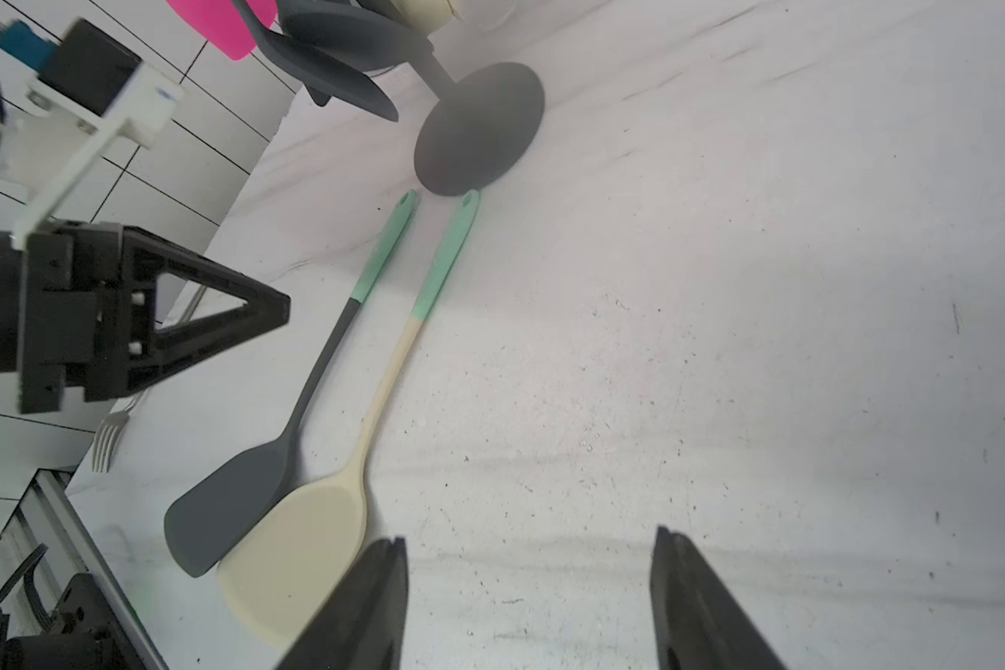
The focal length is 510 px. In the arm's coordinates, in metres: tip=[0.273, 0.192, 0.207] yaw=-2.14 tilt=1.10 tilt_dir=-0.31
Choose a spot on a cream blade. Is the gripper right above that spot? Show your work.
Cream blade: pixel (304, 551)
Spot straight below the gripper: (714, 604)
Gap right in the image ≈ -0.275 m
Gap up in the image ≈ 0.032 m
Image right, in the arm's axes = (cos(yaw), sin(yaw)) = (cos(-2.14), sin(-2.14)) = (-0.539, -0.842)
Image up, in the arm's axes = (-sin(yaw), cos(yaw)) = (0.842, -0.539)
Move = gap right × image right + gap up × image up = -0.275 × (-0.539, -0.842) + 0.032 × (0.842, -0.539) = (0.175, 0.214) m
Goal = tip + move = (0.273, 0.192) + (0.175, 0.214) = (0.448, 0.406) m
Distance to move = √(0.175² + 0.214²) = 0.276 m
Lined up (within 0.02 m)? 0.276 ≥ 0.02, so no
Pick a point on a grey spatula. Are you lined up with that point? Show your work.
Grey spatula: pixel (232, 506)
Spot straight below the gripper: (714, 604)
Gap right in the image ≈ -0.337 m
Gap up in the image ≈ 0.061 m
Image right, in the arm's axes = (cos(yaw), sin(yaw)) = (cos(-2.14), sin(-2.14)) = (-0.539, -0.842)
Image up, in the arm's axes = (-sin(yaw), cos(yaw)) = (0.842, -0.539)
Move = gap right × image right + gap up × image up = -0.337 × (-0.539, -0.842) + 0.061 × (0.842, -0.539) = (0.233, 0.251) m
Goal = tip + move = (0.273, 0.192) + (0.233, 0.251) = (0.506, 0.443) m
Distance to move = √(0.233² + 0.251²) = 0.342 m
Lined up (within 0.02 m)? 0.342 ≥ 0.02, so no
